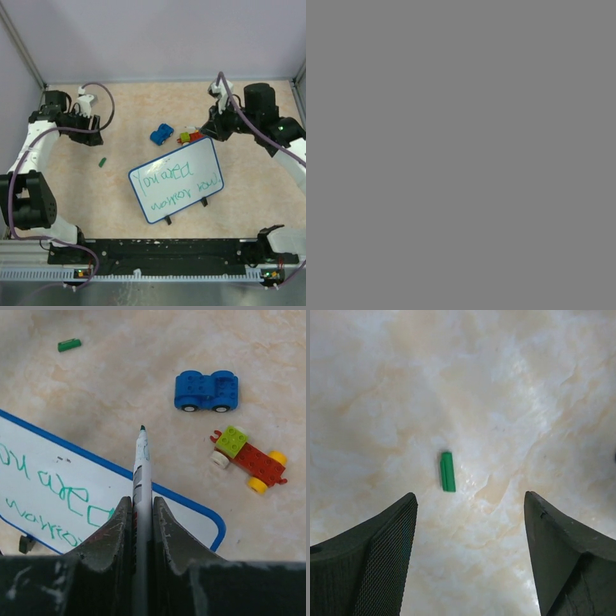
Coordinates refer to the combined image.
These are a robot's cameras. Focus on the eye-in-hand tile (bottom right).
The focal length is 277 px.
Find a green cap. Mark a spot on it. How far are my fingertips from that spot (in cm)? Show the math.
Where the fingertips would meet: pixel (470, 499), depth ≈ 14.9 cm
Green cap: pixel (448, 471), depth ≈ 27.7 cm
Forward = object depth − fingertip depth = 27.7 − 14.9 = 12.8 cm
Right of the fingertips ≈ -2.2 cm
Down from the fingertips ≈ -1.1 cm
Distance = √(forward² + right² + down²) = √(12.8² + (-2.2)² + (-1.1)²) = 13.0 cm
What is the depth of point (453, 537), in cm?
30.1
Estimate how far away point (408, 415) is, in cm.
26.6
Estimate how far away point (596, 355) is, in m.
0.296
